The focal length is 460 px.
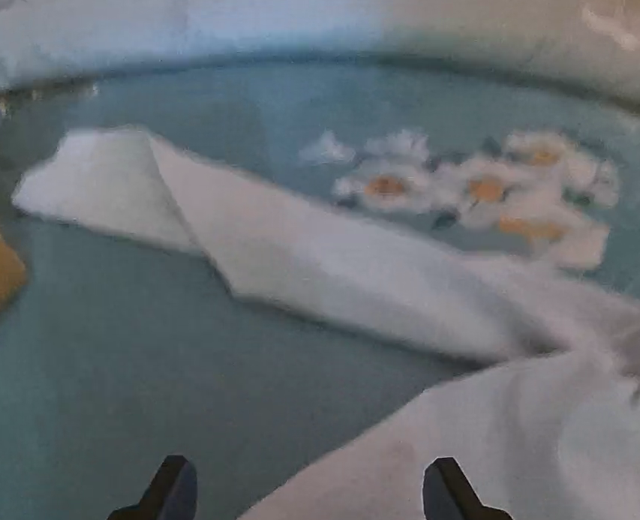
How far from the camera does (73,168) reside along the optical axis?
0.25 meters

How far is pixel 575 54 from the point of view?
0.36 m

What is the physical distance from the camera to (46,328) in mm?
173

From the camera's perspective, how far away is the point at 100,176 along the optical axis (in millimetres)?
243

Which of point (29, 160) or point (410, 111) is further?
point (410, 111)

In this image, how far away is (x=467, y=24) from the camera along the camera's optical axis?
36.0 cm

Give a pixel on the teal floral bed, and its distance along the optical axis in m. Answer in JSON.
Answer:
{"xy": [146, 353], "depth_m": 0.169}

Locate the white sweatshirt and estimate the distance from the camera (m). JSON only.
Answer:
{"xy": [559, 489], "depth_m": 0.122}

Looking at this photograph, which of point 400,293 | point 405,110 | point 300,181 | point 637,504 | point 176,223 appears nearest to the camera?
point 637,504

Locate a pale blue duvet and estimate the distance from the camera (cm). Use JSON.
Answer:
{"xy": [223, 1], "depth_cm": 34.9}

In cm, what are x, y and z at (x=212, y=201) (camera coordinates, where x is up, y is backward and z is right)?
(3.0, -22.3, -5.3)

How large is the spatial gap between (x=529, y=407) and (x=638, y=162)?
295mm

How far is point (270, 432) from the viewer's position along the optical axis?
0.15 meters

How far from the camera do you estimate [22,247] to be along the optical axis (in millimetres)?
207

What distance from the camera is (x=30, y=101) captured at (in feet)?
1.08

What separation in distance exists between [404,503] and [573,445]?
6.3cm

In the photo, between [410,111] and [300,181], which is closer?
[300,181]

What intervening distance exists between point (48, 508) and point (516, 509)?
0.523 ft

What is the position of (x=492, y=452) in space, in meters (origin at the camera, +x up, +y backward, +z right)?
(-0.062, -0.134, 0.058)

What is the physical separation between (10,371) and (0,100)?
32.0 cm
